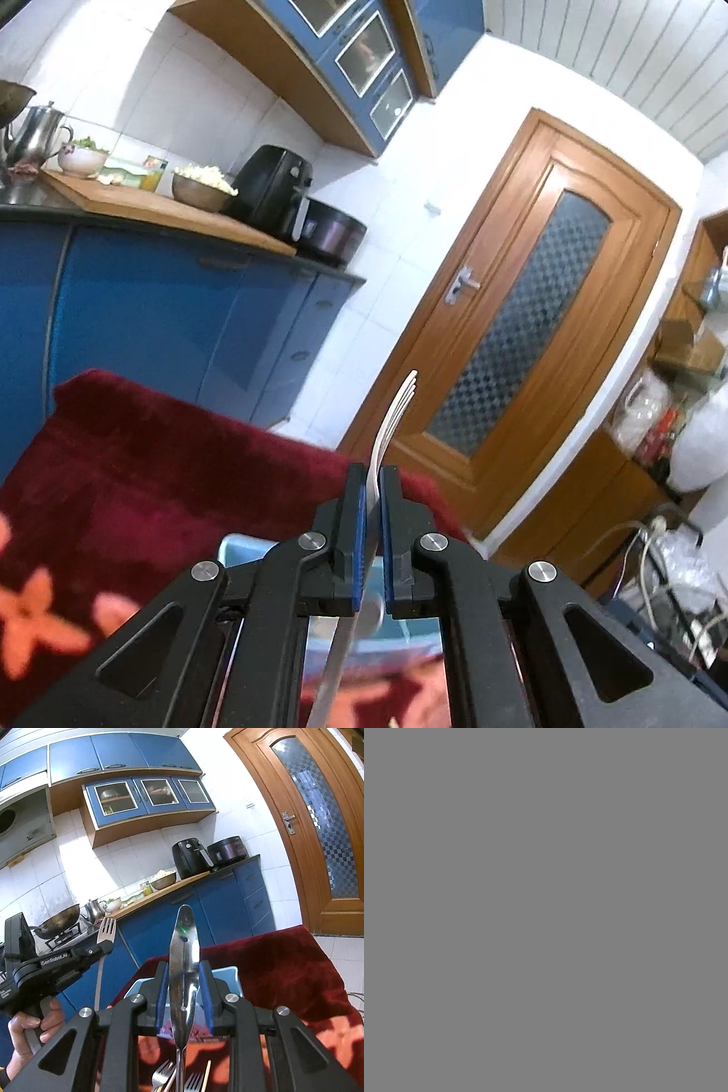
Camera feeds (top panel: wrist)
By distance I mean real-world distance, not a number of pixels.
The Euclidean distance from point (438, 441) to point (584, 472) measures 0.67 m.
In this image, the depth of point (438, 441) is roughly 1.51 m.
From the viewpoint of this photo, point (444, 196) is 1.34 m away.
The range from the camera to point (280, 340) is 1.16 m.
